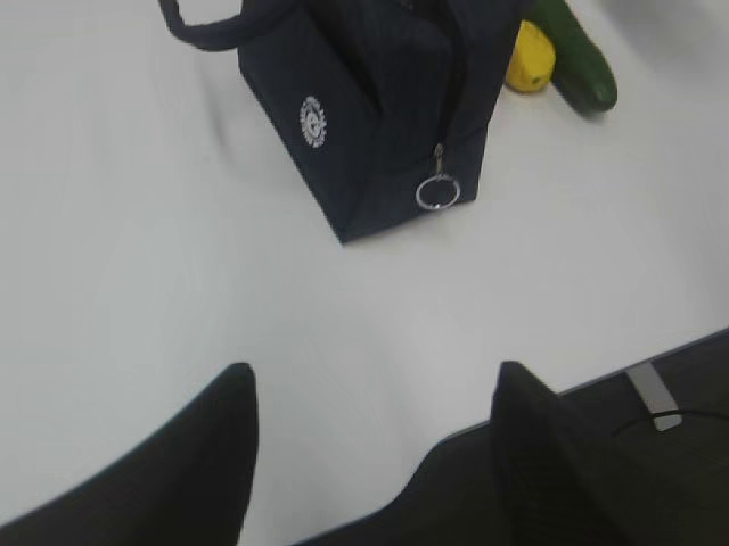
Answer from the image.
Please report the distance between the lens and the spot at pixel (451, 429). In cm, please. about 36.9 cm
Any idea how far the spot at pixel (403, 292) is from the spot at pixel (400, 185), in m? about 0.081 m
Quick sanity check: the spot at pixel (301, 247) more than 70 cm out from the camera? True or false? false
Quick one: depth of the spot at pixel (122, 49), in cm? about 48.1 cm
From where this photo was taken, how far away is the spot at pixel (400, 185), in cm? about 37.5 cm
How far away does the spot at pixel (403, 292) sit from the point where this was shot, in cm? about 40.7 cm
